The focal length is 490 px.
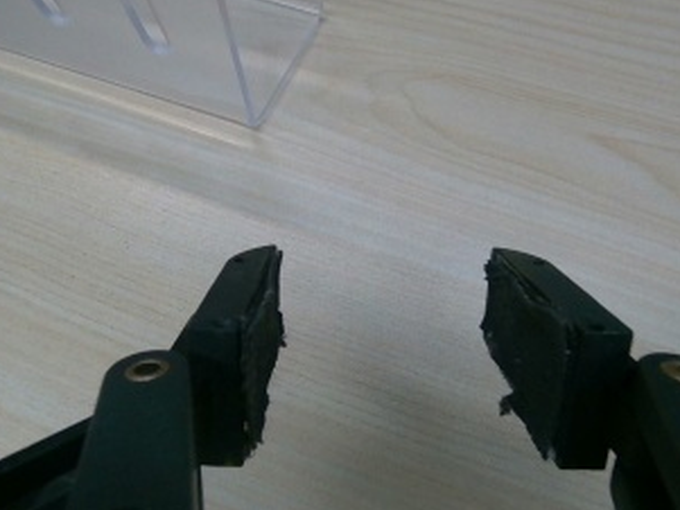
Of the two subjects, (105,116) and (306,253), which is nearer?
(306,253)

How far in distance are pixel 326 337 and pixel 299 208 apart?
4.5cm

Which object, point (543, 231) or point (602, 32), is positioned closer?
point (543, 231)

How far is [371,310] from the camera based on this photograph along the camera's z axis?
5.92 inches

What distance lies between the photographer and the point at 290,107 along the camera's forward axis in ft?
0.600

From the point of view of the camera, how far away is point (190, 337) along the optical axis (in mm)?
72

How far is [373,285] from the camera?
0.504 ft

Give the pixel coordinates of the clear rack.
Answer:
(249,50)

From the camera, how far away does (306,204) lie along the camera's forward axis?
166mm

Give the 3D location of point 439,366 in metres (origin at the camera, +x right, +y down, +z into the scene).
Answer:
(0.029, 0.033, 0.143)

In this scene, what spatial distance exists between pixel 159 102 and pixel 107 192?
41 millimetres

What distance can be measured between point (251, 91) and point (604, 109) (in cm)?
13.2

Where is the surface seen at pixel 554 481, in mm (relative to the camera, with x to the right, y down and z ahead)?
(57, 61, 130)

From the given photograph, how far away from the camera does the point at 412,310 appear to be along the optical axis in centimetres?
15.0

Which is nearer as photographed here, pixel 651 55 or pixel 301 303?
pixel 301 303

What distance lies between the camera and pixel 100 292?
0.153m

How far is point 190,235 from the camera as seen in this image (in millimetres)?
161

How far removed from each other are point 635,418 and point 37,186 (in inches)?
7.24
